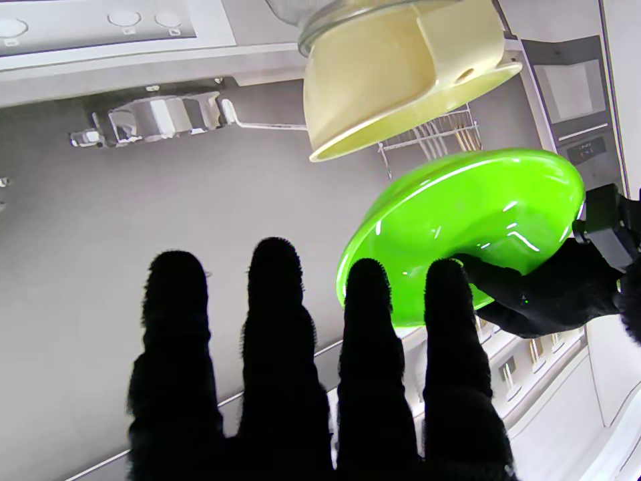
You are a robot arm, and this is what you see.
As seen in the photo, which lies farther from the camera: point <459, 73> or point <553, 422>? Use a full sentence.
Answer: Between point <553, 422> and point <459, 73>, the one that lies farther from the camera is point <553, 422>.
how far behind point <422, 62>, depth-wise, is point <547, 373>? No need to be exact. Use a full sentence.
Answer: Behind point <422, 62>, at a greater camera distance, sits point <547, 373>, by 593 mm.
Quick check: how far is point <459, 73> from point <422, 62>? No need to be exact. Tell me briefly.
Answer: The distance separating point <459, 73> and point <422, 62> is roughly 14 mm.
